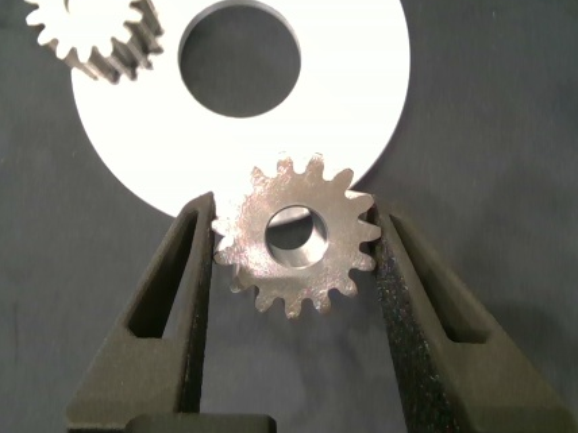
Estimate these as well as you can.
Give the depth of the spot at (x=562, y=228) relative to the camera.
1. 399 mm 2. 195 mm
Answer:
2. 195 mm
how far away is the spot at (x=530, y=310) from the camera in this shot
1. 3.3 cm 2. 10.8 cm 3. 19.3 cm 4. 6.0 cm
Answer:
3. 19.3 cm
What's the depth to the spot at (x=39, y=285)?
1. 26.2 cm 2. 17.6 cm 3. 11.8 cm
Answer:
2. 17.6 cm
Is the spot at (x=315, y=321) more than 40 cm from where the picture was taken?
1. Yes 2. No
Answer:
2. No
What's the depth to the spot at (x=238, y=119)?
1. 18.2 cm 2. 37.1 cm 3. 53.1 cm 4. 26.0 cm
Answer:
1. 18.2 cm
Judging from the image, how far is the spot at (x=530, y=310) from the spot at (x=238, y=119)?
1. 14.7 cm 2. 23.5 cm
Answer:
1. 14.7 cm
